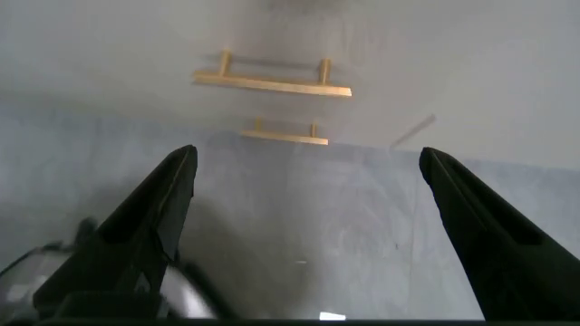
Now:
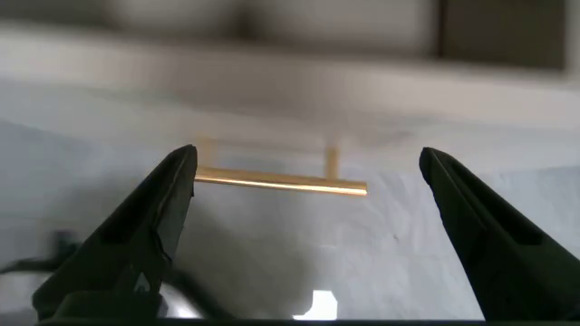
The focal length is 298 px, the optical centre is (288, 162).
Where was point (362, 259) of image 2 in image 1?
[364, 265]
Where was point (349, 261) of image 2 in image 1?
[351, 267]
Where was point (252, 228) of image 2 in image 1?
[258, 231]
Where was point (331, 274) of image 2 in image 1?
[333, 280]
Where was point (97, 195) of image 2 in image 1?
[117, 195]
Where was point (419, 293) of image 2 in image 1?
[420, 302]
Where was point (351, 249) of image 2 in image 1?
[353, 255]
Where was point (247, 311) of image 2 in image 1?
[251, 312]
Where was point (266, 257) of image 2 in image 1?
[271, 260]
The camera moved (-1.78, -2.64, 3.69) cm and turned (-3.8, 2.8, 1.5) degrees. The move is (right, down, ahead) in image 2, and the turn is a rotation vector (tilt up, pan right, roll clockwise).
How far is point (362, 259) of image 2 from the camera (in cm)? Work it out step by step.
Same point in image 1: (364, 265)
Lens distortion: small
Without the rotation = (364, 265) rotated by (3.8, -2.8, -1.5) degrees = (350, 241)
Parallax in y = 241 - 259 = -18 px
Pixels from centre = 241 - 162 = 79 px
Depth = (focal length * move down - pixels from centre * move ahead) / parallax = (298 * (-2.64) - 79 * 3.69) / (-18) = (-786.72 - 291.51) / (-18) = -1078.23 / (-18) = 59.9 cm
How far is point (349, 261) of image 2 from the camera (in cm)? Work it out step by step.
Same point in image 1: (351, 267)
Lens distortion: small
Without the rotation = (351, 267) rotated by (3.8, -2.8, -1.5) degrees = (337, 243)
Parallax in y = 243 - 261 = -18 px
Pixels from centre = 243 - 162 = 81 px
Depth = (focal length * move down - pixels from centre * move ahead) / parallax = (298 * (-2.64) - 81 * 3.69) / (-18) = (-786.72 - 298.89) / (-18) = -1085.61 / (-18) = 60.3 cm
